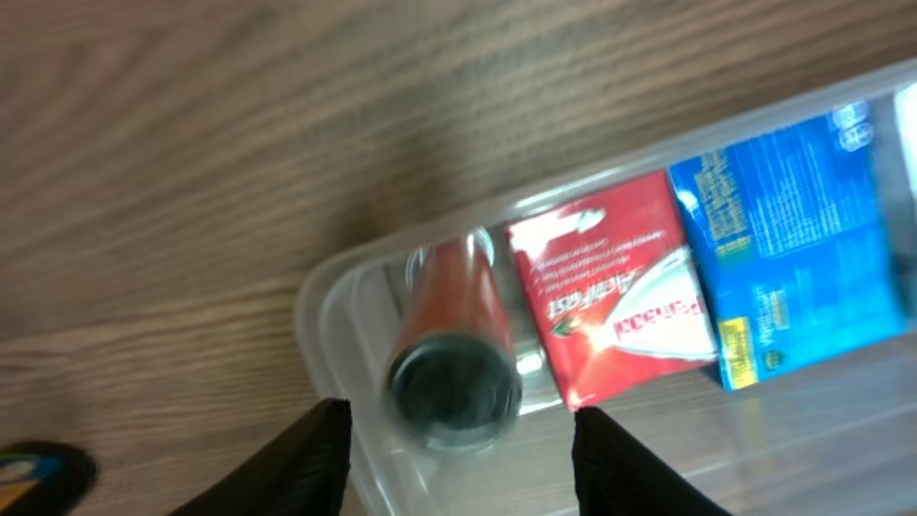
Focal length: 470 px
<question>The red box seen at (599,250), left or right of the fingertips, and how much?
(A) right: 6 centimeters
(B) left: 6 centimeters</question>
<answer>(A)</answer>
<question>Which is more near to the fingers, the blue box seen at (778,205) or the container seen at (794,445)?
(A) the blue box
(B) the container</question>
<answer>(A)</answer>
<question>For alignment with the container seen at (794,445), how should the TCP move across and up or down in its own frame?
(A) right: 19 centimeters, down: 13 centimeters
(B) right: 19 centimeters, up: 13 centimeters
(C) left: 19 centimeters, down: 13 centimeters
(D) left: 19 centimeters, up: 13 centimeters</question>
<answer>(A)</answer>
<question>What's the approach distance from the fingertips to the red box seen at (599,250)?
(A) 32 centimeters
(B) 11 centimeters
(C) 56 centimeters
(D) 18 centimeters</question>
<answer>(B)</answer>
